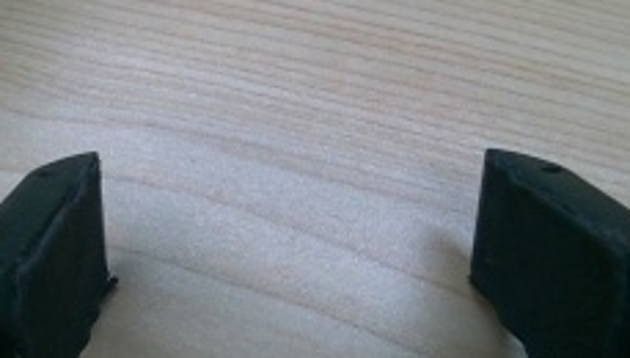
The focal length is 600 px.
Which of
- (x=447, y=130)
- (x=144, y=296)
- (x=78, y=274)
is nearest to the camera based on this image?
(x=78, y=274)

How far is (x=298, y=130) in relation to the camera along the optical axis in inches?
4.72

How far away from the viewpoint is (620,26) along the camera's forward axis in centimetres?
14.2

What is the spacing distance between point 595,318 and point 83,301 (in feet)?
0.20

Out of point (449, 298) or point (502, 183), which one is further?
point (449, 298)

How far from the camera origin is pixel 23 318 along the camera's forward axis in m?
0.06

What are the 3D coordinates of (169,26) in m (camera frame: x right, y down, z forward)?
(-0.033, -0.034, 0.129)

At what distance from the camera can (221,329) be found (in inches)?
3.92

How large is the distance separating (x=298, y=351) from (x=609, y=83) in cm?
8.7

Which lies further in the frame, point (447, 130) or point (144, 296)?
point (447, 130)

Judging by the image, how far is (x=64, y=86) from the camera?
0.12m

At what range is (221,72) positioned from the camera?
124mm

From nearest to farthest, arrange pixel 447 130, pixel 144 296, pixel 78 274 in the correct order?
pixel 78 274, pixel 144 296, pixel 447 130

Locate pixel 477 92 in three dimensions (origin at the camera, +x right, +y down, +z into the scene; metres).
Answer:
(0.033, -0.018, 0.129)

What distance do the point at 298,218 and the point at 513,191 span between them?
0.04 m

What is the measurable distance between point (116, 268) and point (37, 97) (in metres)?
0.04

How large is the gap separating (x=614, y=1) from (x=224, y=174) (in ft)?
0.33

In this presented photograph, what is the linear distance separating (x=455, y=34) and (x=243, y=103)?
5.1 cm

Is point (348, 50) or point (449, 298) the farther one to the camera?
point (348, 50)

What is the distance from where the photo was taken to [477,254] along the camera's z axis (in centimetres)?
10.5

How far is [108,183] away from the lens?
11.0cm

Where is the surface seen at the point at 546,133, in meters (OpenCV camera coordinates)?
(0.046, -0.009, 0.126)

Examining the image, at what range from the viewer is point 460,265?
0.361 ft
